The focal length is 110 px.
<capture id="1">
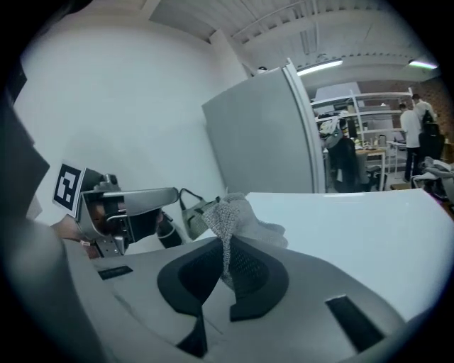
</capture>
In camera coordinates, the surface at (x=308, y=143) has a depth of 46.8 cm.
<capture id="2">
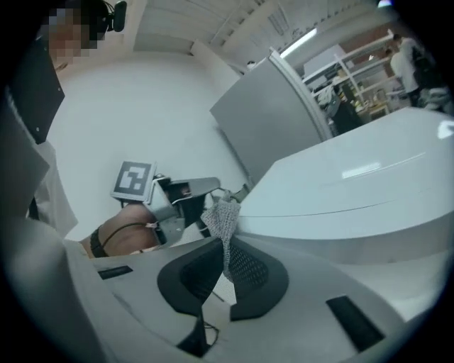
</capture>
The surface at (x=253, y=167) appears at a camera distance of 83.2 cm.
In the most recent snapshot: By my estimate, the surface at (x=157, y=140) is 63.1 cm from the camera.
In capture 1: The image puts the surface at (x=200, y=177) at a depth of 81.1 cm.
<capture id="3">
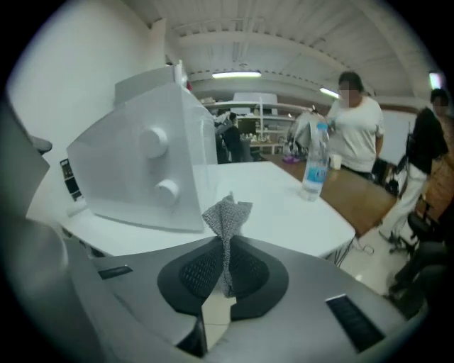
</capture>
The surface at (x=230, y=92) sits 356.1 cm from the camera.
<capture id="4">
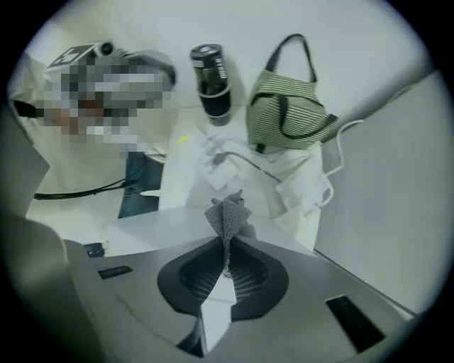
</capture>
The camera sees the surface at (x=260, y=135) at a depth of 27.3 cm.
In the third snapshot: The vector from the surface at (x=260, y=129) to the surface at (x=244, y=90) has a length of 180.2 cm.
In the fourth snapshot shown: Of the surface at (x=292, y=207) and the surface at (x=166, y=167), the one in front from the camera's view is the surface at (x=292, y=207).
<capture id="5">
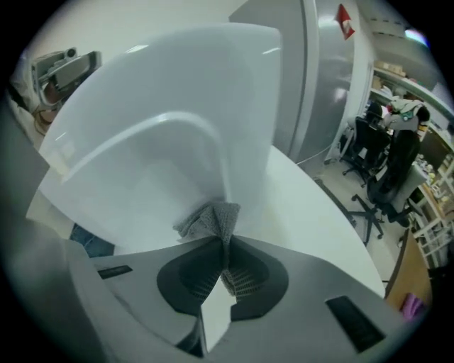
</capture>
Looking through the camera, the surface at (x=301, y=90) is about 36.0 cm away.
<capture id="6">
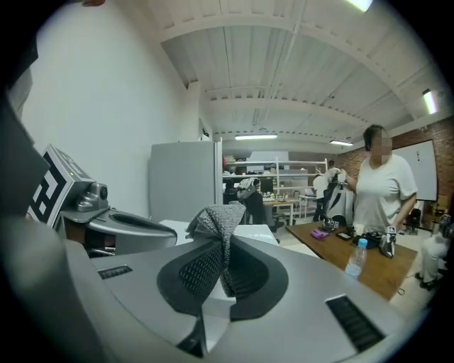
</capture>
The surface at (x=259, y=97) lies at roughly 218.8 cm from the camera.
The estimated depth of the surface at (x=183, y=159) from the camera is 86.4 cm.
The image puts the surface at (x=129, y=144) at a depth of 71.0 cm.
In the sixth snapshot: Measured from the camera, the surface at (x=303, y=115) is 256.9 cm away.
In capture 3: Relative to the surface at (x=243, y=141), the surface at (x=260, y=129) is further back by 184.7 cm.
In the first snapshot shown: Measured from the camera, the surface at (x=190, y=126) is 76.6 cm away.
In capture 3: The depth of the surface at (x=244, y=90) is 350.6 cm.
